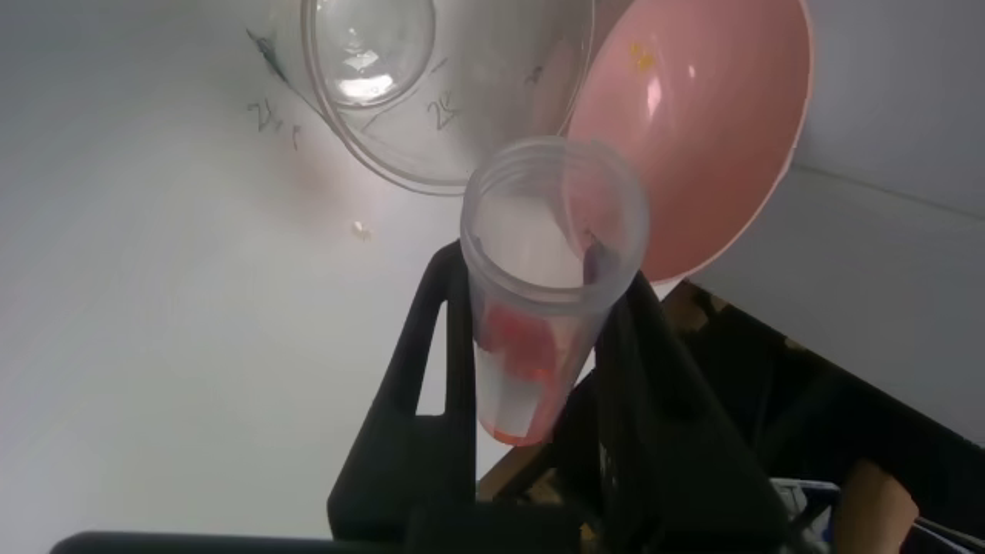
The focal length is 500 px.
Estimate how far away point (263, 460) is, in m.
0.283
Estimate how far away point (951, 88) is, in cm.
26.9
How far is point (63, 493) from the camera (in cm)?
23.7
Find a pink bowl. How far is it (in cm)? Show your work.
Location: (696, 91)
Opposite edges: (599, 140), (794, 140)
Span in pixels = 794 - 599 = 195 px
Actual span ≈ 10.1 cm
Distance = focal length * actual span / span in pixels = 500 * 10.1 / 195 = 25.9 cm
